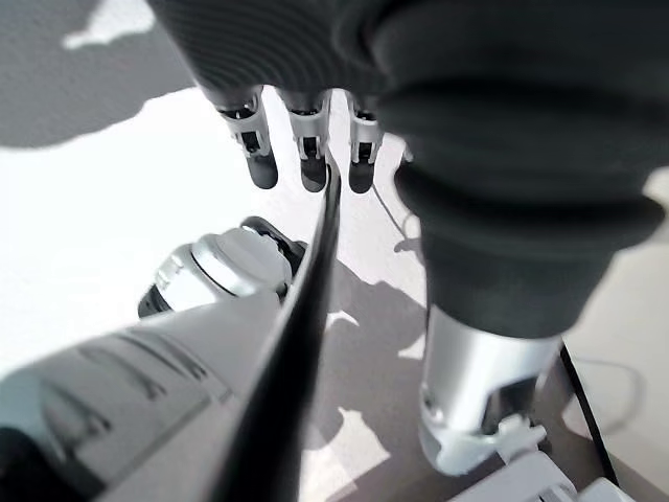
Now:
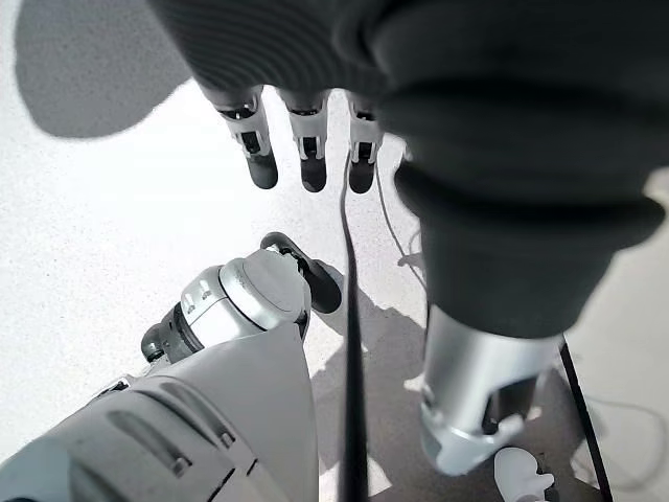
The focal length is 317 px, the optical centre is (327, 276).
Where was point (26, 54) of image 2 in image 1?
out of view
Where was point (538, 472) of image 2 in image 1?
[531, 426]
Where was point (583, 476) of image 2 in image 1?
[576, 428]
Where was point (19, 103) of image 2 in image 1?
out of view
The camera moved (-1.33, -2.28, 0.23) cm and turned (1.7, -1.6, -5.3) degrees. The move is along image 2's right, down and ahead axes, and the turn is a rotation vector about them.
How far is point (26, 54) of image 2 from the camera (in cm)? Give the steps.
In image 1: out of view, so can't triangulate
Estimated depth ≈ 56.9 cm
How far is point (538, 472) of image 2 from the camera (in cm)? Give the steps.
In image 1: (531, 426)
Lens distortion: small
Corrected for the turn = (531, 426) rotated by (-1.7, 1.6, 5.3) degrees = (531, 460)
Parallax in y = 460 - 472 = -12 px
Pixels from centre = 460 - 276 = 184 px
Depth = (focal length · move down - pixels from centre · move ahead) / parallax = (317 · (-2.28) - 184 · 0.23) / (-12) = (-722.76 - 42.32) / (-12) = -765.08 / (-12) = 63.8 cm
